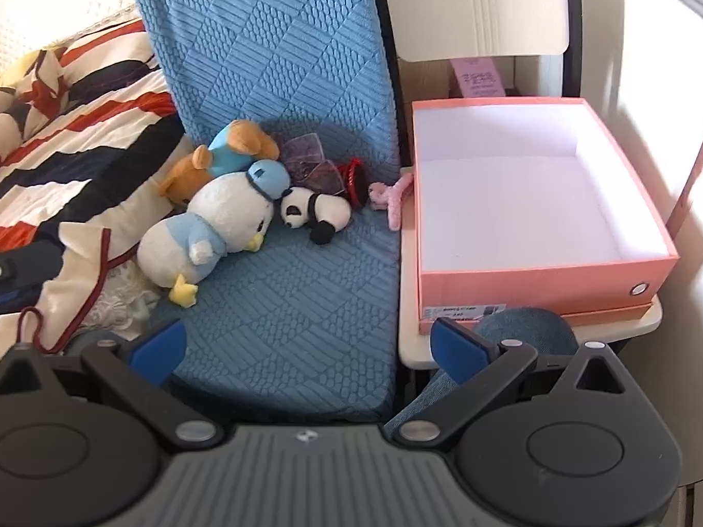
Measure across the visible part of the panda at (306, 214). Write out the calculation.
Actual size: about 9.2 cm
Edges: (280, 208), (346, 225)
Apparent size = sqrt((346 - 280)^2 + (225 - 208)^2) = 68 px
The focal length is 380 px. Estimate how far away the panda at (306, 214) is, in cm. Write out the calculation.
Distance = focal length * actual size / apparent size = 380 * 9.2 / 68 = 51.4 cm
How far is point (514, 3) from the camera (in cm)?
41.0
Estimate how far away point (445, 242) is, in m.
0.472
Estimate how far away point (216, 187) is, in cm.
49.3
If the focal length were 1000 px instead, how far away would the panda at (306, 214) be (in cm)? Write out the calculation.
Distance = focal length * actual size / apparent size = 1000 * 9.2 / 68 = 135.3 cm
